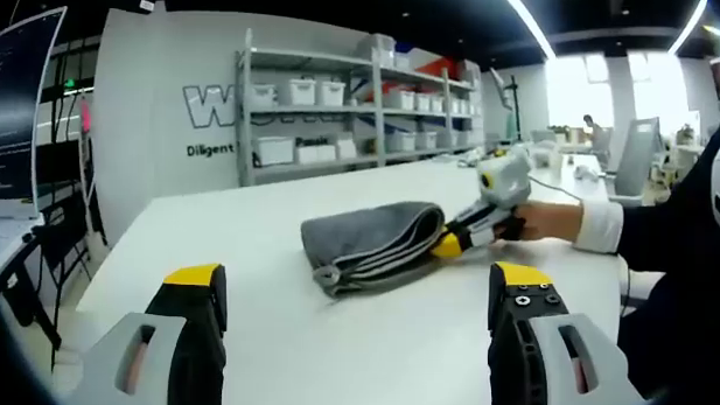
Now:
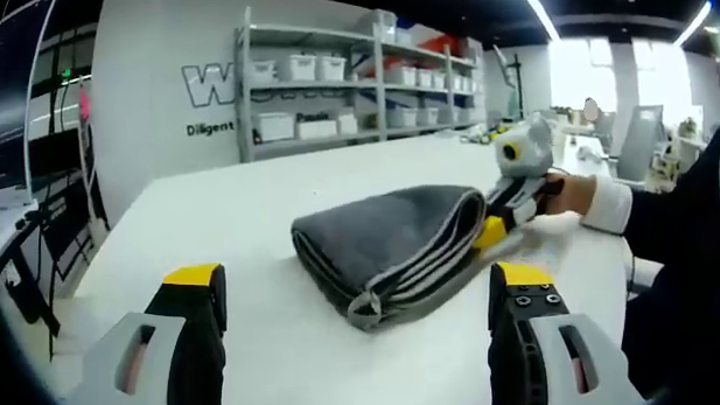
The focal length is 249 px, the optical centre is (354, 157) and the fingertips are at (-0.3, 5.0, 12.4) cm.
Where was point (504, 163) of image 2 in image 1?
[483, 190]
